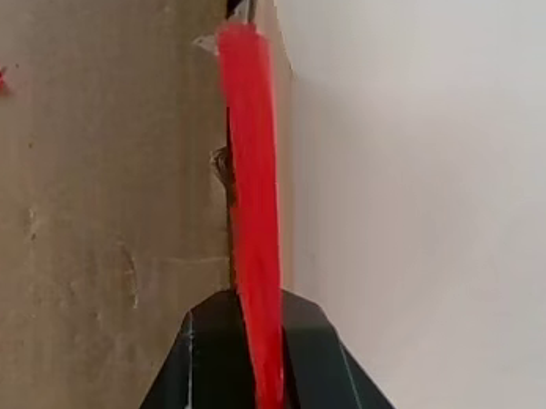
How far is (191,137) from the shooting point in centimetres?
10.2

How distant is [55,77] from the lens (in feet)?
0.342

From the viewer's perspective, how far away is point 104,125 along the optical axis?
103 mm

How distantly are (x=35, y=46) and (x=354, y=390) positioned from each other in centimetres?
7.9

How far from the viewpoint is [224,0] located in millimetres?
102

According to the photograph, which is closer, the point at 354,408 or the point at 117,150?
the point at 354,408

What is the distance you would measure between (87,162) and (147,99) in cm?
1.5

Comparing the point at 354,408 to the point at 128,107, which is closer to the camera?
the point at 354,408

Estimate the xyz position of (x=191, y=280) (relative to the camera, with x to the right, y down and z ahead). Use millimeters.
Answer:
(-13, 13, 101)

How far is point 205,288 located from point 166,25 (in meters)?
0.043

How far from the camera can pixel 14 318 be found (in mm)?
104

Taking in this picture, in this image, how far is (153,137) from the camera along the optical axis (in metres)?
0.103

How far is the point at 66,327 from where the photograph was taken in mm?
103

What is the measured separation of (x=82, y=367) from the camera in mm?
103

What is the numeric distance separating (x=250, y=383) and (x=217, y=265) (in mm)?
38

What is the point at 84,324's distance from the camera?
0.338 feet

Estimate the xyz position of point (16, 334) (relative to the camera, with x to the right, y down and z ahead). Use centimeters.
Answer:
(-4.5, 2.3, 10.4)

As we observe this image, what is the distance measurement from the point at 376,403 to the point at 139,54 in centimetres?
6.8

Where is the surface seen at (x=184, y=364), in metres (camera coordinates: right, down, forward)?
(-0.010, 0.018, 0.067)

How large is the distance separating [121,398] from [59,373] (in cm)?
1.2
